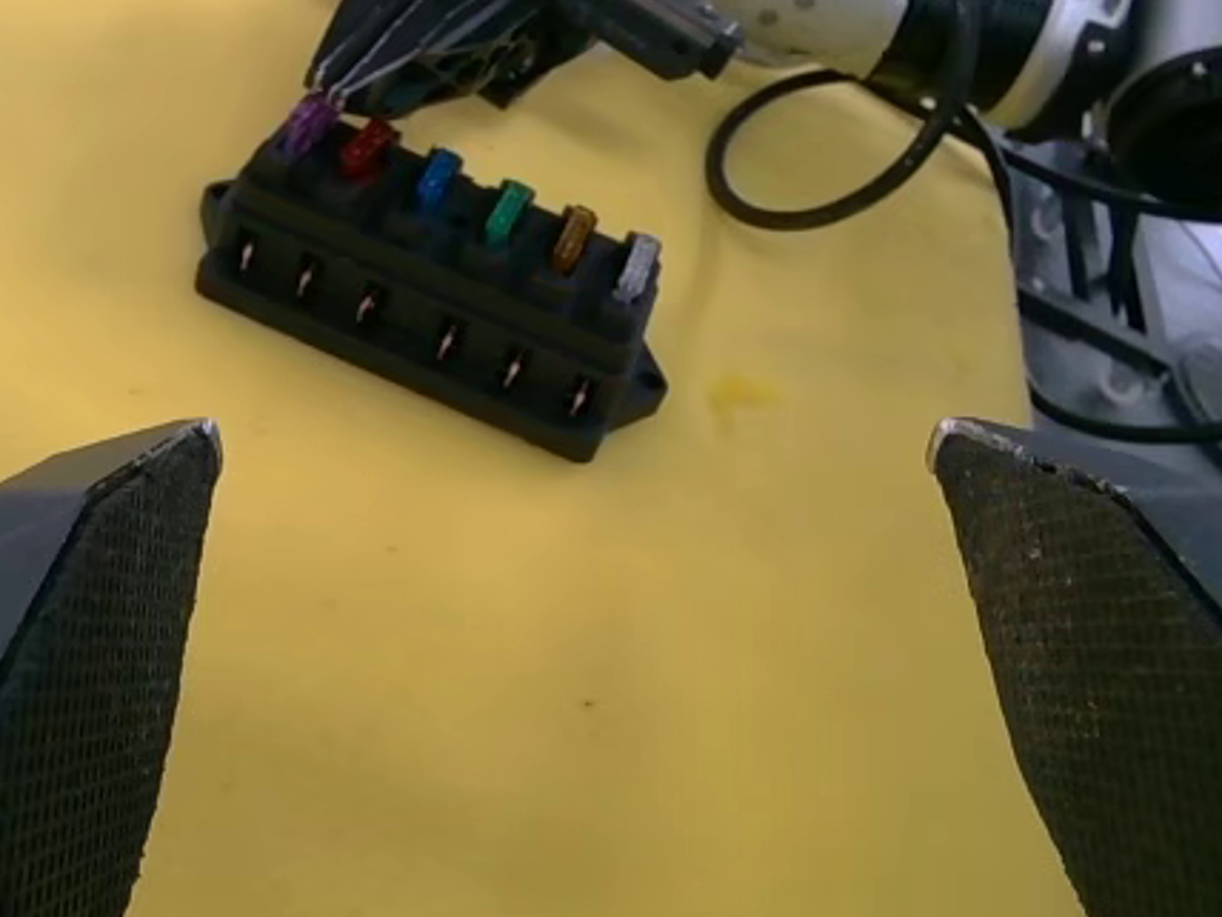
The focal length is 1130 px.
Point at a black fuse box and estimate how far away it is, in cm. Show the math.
Position in the image: (386, 278)
Edges: (229, 180), (660, 371)
Size in the image = √((660 - 229)² + (371 - 180)²) = 471 px
True size ≈ 10.3 cm
Distance from the camera = focal length · true size / size in the image = 1130 · 10.3 / 471 = 24.7 cm
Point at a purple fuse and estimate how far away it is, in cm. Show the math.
Position in the image: (315, 112)
Edges: (279, 151), (330, 100)
Size in the image = √((330 - 279)² + (151 - 100)²) = 72 px
True size ≈ 1.6 cm
Distance from the camera = focal length · true size / size in the image = 1130 · 1.6 / 72 = 25.1 cm
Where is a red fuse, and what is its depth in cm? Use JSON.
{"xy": [361, 155], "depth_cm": 24.1}
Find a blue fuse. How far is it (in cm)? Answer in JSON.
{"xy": [443, 164], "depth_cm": 24.4}
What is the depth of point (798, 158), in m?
0.366
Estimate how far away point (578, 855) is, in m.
0.189
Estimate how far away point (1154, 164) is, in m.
0.337
